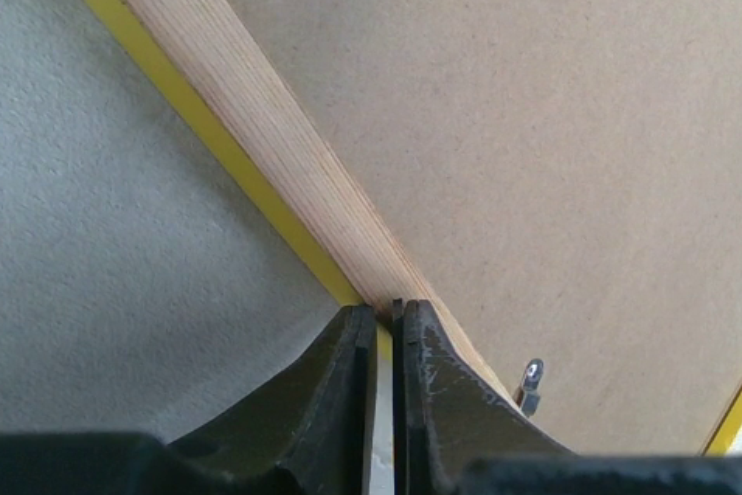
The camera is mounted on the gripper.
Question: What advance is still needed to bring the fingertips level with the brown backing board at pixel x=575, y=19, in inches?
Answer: 3.1 in.

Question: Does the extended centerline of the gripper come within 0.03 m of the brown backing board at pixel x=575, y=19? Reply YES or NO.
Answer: NO.

